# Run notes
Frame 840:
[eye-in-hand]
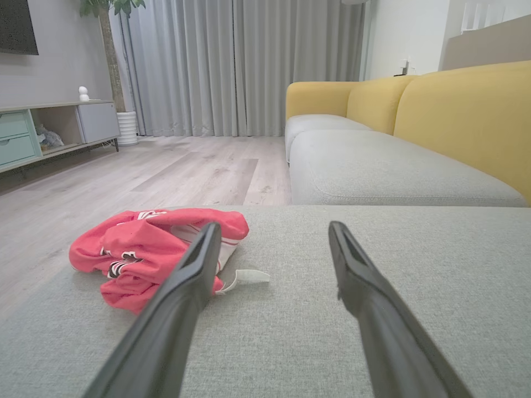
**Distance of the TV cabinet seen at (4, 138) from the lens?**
About 1.65 m.

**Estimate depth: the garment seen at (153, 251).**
Estimated at 0.23 m.

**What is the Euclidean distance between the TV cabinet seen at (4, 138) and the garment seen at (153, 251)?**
Just about 2.11 m.

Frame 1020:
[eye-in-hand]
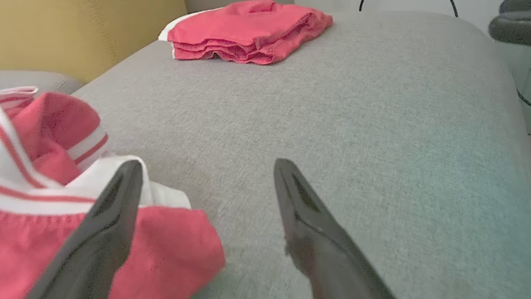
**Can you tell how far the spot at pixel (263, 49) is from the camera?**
Its depth is about 0.37 m.

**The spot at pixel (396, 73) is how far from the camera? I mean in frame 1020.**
0.34 m, roughly.

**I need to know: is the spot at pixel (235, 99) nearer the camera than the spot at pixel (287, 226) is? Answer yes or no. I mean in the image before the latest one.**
no

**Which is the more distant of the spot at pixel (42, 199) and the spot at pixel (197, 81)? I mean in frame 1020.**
The spot at pixel (197, 81) is further.

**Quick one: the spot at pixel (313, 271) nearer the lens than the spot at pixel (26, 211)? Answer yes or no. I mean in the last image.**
yes

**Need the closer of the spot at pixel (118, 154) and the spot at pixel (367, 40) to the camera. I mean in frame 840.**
That would be the spot at pixel (118, 154).

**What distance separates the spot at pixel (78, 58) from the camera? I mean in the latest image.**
Approximately 0.62 m.

